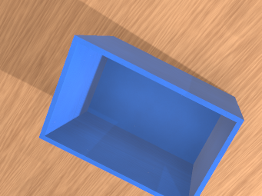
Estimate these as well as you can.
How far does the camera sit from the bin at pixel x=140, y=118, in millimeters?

289 mm.

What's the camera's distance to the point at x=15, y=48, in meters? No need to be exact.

0.31 m.

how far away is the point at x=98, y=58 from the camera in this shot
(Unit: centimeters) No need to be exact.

26 cm.

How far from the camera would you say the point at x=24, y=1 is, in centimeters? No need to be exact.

30 cm.

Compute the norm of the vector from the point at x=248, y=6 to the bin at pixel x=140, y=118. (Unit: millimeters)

139 mm.

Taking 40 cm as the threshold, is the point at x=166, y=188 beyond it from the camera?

Nope.

